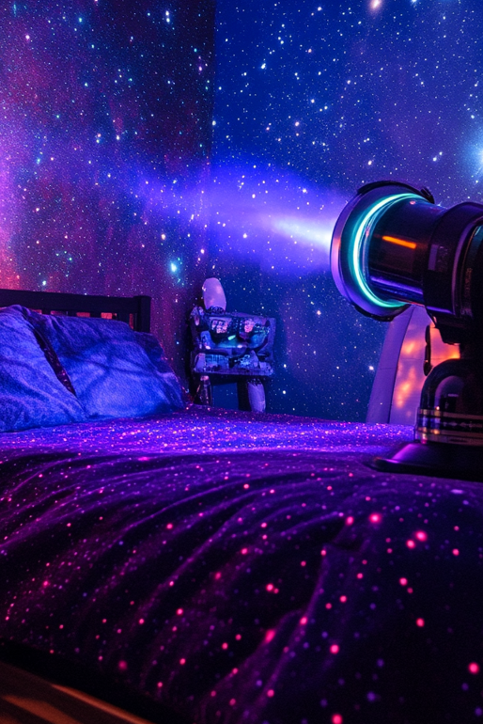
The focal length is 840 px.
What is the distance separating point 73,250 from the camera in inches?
131

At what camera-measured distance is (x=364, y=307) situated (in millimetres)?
1381

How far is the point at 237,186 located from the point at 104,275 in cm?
83

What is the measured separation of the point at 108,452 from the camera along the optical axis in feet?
5.09

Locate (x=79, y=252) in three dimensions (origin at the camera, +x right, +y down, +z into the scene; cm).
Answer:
(-66, -44, 335)

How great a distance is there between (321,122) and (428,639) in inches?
120

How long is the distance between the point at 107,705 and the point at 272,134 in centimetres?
301

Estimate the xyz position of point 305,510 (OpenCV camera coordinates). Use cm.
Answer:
(8, 18, 109)

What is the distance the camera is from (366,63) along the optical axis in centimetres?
346

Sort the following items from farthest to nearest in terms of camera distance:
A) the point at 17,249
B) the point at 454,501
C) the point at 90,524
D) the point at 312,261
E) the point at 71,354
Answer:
the point at 312,261 → the point at 17,249 → the point at 71,354 → the point at 90,524 → the point at 454,501

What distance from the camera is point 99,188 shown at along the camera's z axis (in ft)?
11.1

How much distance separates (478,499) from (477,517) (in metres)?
0.06

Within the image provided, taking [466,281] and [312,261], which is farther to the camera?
[312,261]

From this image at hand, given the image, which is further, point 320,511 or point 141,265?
point 141,265

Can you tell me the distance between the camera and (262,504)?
1133 millimetres

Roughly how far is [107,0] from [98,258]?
1.09 metres

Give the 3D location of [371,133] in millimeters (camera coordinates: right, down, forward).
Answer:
(550, -961, 3461)

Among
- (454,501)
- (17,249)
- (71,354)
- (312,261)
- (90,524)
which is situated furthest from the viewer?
(312,261)

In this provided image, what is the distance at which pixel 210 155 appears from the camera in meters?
3.95

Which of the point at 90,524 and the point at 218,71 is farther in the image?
the point at 218,71

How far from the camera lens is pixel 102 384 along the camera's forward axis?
2547 mm

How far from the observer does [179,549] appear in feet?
3.71

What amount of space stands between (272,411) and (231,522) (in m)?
2.73
